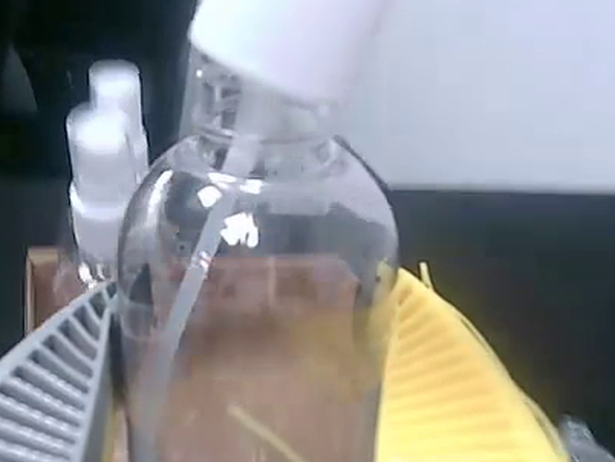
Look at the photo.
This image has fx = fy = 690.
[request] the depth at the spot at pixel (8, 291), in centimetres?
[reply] 37.0 centimetres from the camera.
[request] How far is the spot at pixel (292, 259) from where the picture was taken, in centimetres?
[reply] About 9.3 centimetres from the camera.
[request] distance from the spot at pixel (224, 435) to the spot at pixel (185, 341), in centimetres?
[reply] Close to 1.5 centimetres.
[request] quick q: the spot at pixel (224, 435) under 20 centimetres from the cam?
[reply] Yes.
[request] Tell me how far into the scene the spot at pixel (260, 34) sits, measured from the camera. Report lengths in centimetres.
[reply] 8.0 centimetres, roughly.
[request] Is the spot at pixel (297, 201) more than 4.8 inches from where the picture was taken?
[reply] No.
